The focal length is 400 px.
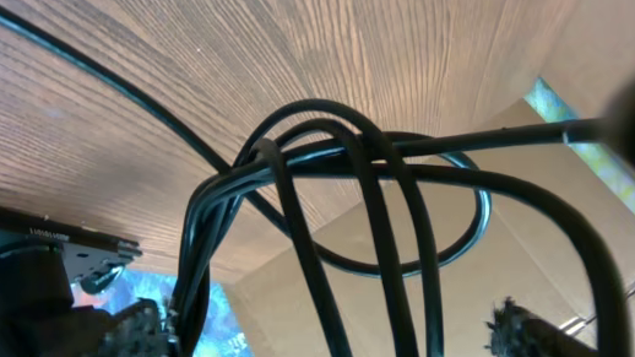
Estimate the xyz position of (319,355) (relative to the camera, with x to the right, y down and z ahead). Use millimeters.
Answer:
(4, 363, 816)

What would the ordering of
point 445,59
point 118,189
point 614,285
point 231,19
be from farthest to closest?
point 445,59, point 118,189, point 231,19, point 614,285

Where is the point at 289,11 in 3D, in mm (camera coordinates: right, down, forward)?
(-23, -142, 342)

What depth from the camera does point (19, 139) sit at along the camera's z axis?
31.3 centimetres

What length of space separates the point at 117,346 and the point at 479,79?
0.693 meters

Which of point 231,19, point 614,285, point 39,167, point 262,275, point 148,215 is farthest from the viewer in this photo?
point 262,275

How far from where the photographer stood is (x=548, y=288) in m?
0.742

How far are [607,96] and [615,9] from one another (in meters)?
0.170

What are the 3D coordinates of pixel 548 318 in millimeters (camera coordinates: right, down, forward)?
(437, 264, 727)

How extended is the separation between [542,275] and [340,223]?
16.44 inches

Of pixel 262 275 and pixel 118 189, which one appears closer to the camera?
pixel 118 189

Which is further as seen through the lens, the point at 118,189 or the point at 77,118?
the point at 118,189

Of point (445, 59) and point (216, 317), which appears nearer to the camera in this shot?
point (445, 59)

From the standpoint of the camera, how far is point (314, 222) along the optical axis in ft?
2.744

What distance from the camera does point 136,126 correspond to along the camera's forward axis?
0.364 metres

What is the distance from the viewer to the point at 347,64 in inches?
17.50

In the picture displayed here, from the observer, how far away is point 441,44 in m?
0.508

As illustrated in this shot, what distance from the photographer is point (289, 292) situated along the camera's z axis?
86.8cm

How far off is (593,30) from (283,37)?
21.24 inches

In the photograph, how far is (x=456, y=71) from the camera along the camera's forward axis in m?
0.595

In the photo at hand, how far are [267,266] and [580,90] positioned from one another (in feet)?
2.375

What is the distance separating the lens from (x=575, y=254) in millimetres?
749
